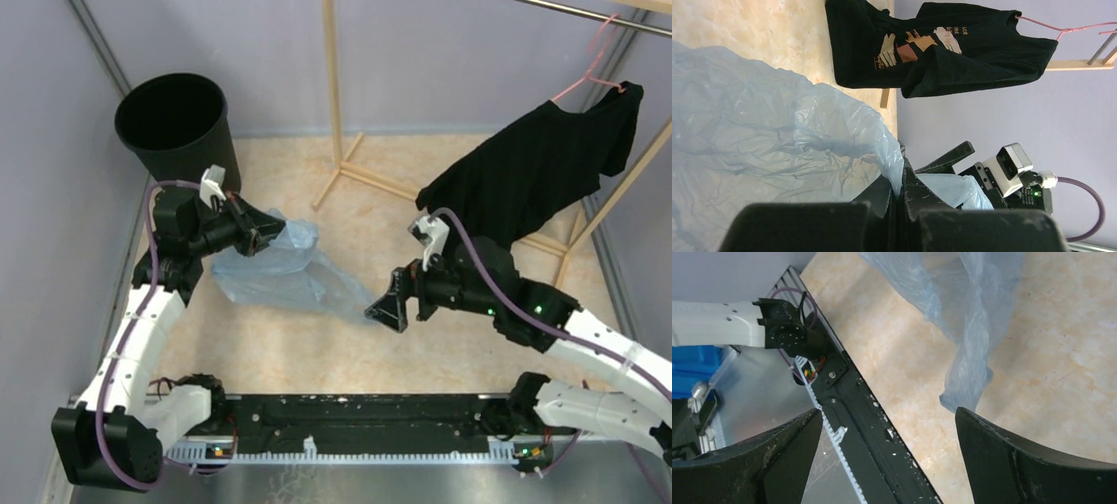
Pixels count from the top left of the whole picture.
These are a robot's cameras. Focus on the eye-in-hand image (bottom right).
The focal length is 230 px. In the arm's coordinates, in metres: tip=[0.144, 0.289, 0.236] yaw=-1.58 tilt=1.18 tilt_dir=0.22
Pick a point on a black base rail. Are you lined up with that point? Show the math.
Black base rail: at (852, 404)
Where the gripper would land if lowered vertically: (962, 425)
Error right in the picture ≈ -0.208 m
Error up in the picture ≈ 0.045 m
Picture right, in the arm's axes = (cos(yaw), sin(yaw)) = (cos(-1.58), sin(-1.58)) = (-0.009, -1.000)
Picture up, in the arm's axes = (-sin(yaw), cos(yaw)) = (1.000, -0.009)
Move = error right × picture right + error up × picture up = -0.208 × (-0.009, -1.000) + 0.045 × (1.000, -0.009) = (0.047, 0.208) m
Target = tip + move = (0.144, 0.289) + (0.047, 0.208) = (0.191, 0.497) m
Distance to move = √(0.047² + 0.208²) = 0.213 m
Lined up (within 0.02 m)? 0.213 ≥ 0.02, so no
